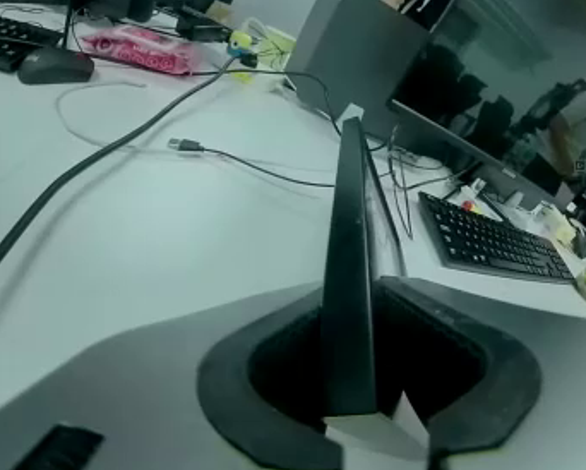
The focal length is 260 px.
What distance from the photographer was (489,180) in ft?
1.735

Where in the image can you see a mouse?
(59, 66)

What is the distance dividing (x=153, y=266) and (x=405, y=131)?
48.3 cm

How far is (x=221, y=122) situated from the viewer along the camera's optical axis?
31.4cm

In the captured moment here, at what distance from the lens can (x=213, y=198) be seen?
22.9cm

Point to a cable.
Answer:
(53, 189)

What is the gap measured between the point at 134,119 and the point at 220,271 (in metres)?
0.194

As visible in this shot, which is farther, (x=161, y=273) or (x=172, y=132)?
(x=172, y=132)

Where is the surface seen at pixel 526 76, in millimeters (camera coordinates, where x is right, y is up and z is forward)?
(359, 226, 241)

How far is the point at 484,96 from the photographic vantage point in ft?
0.919

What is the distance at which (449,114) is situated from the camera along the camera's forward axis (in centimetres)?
31.0

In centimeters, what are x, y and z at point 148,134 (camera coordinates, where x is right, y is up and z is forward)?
(-15.2, 9.2, 24.4)

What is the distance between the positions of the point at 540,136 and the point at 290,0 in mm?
2718

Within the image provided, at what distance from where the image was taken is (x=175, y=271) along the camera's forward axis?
0.572 ft

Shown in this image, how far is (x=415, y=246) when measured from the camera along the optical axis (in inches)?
11.39

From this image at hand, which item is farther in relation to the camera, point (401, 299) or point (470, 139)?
point (470, 139)

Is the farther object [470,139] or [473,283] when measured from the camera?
[470,139]

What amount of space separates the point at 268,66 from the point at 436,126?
1.352 ft

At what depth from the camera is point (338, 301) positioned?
103 mm
